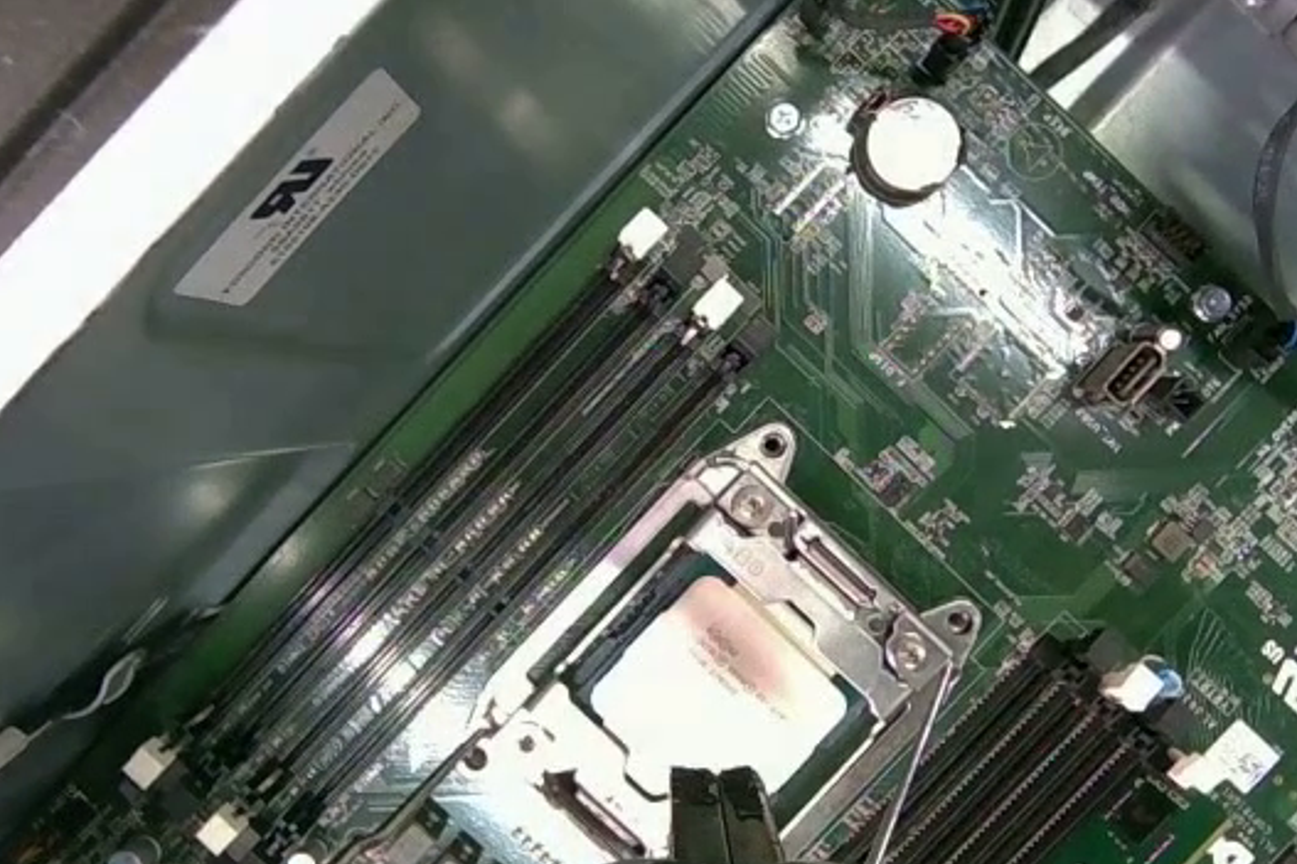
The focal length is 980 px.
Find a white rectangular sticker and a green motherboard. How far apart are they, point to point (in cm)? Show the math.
White rectangular sticker: at (380, 112), depth ≈ 10.0 cm
Green motherboard: at (1199, 520), depth ≈ 21.0 cm
Offset across the image ≈ 15.5 cm
Depth offset = 21.0 − 10.0 = 11.0 cm
Straight-line distance = √(offset across the image² + depth offset²) = √(15.5² + 11.0²) = 19.0 cm
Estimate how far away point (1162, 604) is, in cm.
21.1
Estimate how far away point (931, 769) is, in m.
0.21
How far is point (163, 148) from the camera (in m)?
0.06
